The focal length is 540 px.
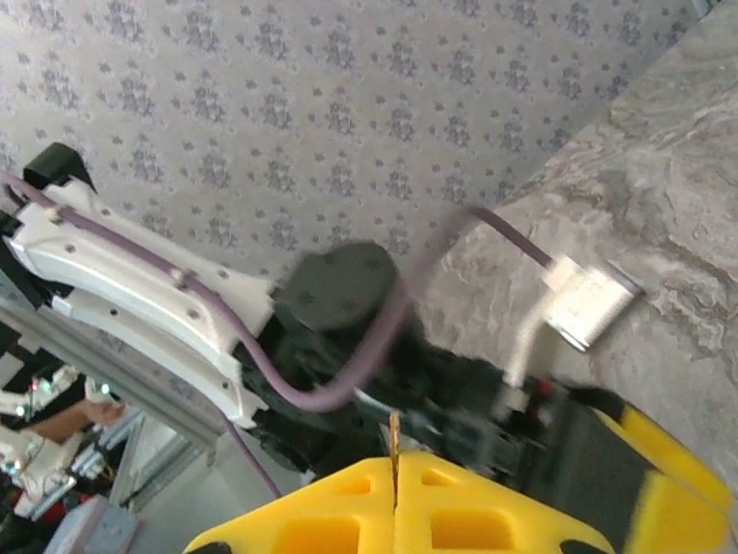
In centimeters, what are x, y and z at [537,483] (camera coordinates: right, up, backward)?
(7.4, -9.0, -23.0)

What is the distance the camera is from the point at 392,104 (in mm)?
746

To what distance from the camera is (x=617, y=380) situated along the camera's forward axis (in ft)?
1.399

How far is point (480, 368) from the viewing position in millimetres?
287

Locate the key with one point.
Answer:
(395, 434)

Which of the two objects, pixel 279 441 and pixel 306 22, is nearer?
pixel 279 441

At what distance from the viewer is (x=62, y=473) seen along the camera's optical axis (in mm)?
1238

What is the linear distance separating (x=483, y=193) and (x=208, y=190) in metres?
0.405

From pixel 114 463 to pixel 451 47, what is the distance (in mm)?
1152

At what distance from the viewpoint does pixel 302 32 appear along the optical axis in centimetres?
69.0

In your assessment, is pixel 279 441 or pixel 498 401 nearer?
pixel 498 401

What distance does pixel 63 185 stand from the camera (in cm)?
37.5

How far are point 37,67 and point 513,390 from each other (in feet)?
2.244

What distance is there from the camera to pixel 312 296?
269mm

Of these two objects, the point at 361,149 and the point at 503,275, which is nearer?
the point at 503,275

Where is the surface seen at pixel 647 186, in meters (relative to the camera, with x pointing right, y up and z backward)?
(0.298, 0.097, -0.559)

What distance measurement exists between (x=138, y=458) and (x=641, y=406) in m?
0.956

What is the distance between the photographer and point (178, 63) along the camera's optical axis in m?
0.676
